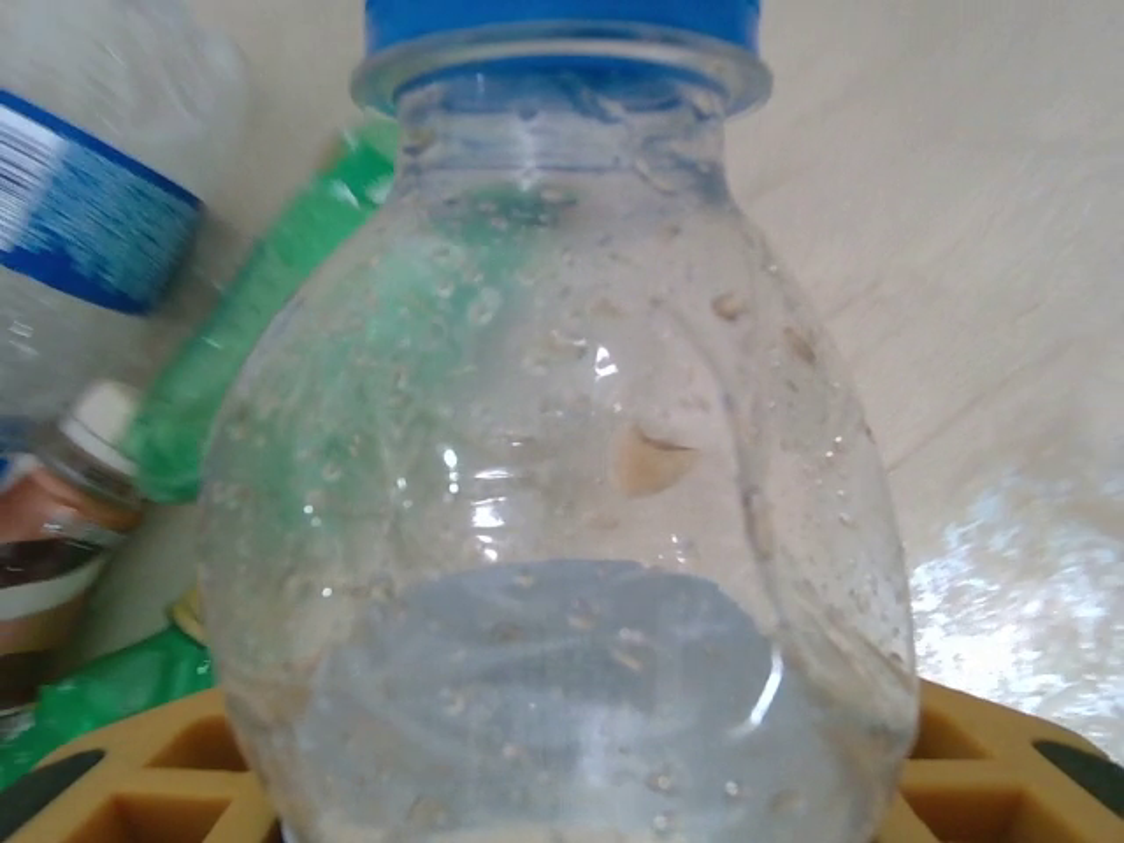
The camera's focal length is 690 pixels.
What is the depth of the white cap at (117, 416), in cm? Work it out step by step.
Physical size ~ 2.2 cm
Opposite edges: (91, 456), (135, 391)
Apparent size = sqrt((135 - 91)**2 + (456 - 391)**2) = 78 px
Distance = focal length * physical size / apparent size = 690 * 2.2 / 78 = 19.5 cm
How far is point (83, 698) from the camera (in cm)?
18.9
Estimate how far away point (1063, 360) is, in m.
0.201
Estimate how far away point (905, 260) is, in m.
0.208
